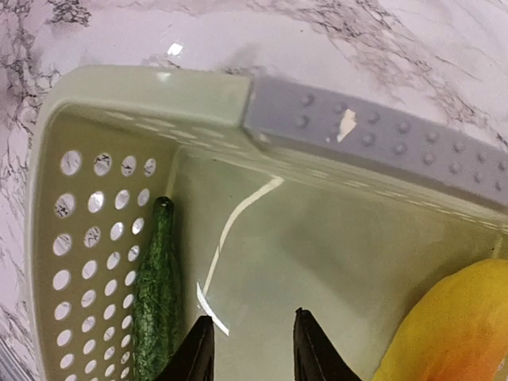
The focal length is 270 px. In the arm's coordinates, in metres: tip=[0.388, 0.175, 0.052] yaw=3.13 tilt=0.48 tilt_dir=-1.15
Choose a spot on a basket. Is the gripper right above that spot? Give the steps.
Basket: pixel (327, 202)
Where the gripper would land: (266, 287)
Gap right in the picture ≈ 0.029 m
Gap up in the picture ≈ 0.044 m
Picture right, in the arm's axes = (cos(yaw), sin(yaw)) = (cos(3.13), sin(3.13)) = (-1.000, 0.012)
Picture up, in the arm's axes = (-sin(yaw), cos(yaw)) = (-0.012, -1.000)
Move = gap right × picture right + gap up × picture up = 0.029 × (-1.000, 0.012) + 0.044 × (-0.012, -1.000) = (-0.030, -0.044) m
Goal = tip + move = (0.388, 0.175) + (-0.030, -0.044) = (0.358, 0.131) m
Length of the move = √((-0.030)² + (-0.044)²) = 0.053 m
Lined up (within 0.02 m)? 0.053 ≥ 0.02, so no
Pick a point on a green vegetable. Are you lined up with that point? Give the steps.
Green vegetable: pixel (157, 325)
Where the gripper would land: (266, 287)
Gap right in the picture ≈ -0.053 m
Gap up in the picture ≈ -0.018 m
Picture right, in the arm's axes = (cos(yaw), sin(yaw)) = (cos(3.13), sin(3.13)) = (-1.000, 0.012)
Picture up, in the arm's axes = (-sin(yaw), cos(yaw)) = (-0.012, -1.000)
Move = gap right × picture right + gap up × picture up = -0.053 × (-1.000, 0.012) + (-0.018) × (-0.012, -1.000) = (0.053, 0.017) m
Goal = tip + move = (0.388, 0.175) + (0.053, 0.017) = (0.441, 0.192) m
Length of the move = √(0.053² + 0.017²) = 0.056 m
Lined up (within 0.02 m)? 0.056 ≥ 0.02, so no
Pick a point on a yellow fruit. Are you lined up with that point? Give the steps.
Yellow fruit: pixel (452, 337)
Where the gripper would land: (266, 287)
Gap right in the picture ≈ 0.082 m
Gap up in the picture ≈ -0.008 m
Picture right, in the arm's axes = (cos(yaw), sin(yaw)) = (cos(3.13), sin(3.13)) = (-1.000, 0.012)
Picture up, in the arm's axes = (-sin(yaw), cos(yaw)) = (-0.012, -1.000)
Move = gap right × picture right + gap up × picture up = 0.082 × (-1.000, 0.012) + (-0.008) × (-0.012, -1.000) = (-0.082, 0.009) m
Goal = tip + move = (0.388, 0.175) + (-0.082, 0.009) = (0.306, 0.184) m
Length of the move = √((-0.082)² + 0.009²) = 0.082 m
Lined up (within 0.02 m)? 0.082 ≥ 0.02, so no
